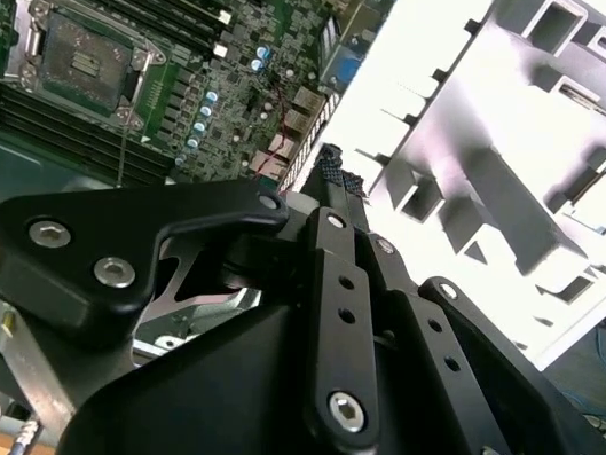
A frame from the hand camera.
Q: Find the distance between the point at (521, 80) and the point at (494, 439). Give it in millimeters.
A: 335 mm
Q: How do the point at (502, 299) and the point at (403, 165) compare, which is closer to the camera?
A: the point at (403, 165)
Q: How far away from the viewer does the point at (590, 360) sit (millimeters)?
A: 1694 mm
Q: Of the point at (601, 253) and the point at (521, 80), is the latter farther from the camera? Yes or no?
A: no
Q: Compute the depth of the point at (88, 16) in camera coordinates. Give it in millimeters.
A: 303 mm
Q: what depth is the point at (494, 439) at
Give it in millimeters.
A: 71 mm
